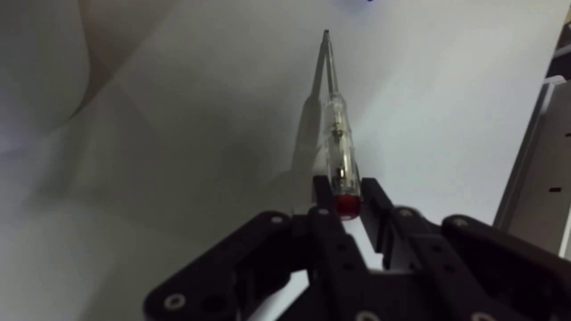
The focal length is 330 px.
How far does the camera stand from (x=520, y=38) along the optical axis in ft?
1.16

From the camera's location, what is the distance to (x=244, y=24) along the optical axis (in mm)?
208

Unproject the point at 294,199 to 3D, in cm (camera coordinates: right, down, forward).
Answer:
(0.4, 2.3, 20.1)

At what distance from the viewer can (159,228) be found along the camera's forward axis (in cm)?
16.5

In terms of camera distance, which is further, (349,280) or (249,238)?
(249,238)

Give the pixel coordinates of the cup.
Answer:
(40, 80)

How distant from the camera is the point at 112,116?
0.540 feet

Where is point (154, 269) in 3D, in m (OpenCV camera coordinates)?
(-0.065, 0.053, 0.161)

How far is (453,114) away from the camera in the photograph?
28.2cm

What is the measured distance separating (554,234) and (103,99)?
41.6cm

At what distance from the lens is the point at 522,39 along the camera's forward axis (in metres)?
0.35

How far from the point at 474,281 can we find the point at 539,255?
36mm

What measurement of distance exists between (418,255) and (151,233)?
0.413ft

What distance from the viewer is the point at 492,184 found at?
288mm

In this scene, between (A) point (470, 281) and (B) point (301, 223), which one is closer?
(A) point (470, 281)

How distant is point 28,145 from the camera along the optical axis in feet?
0.48

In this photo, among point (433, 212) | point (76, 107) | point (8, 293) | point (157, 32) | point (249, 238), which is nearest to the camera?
point (249, 238)

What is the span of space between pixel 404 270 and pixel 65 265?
0.14 m
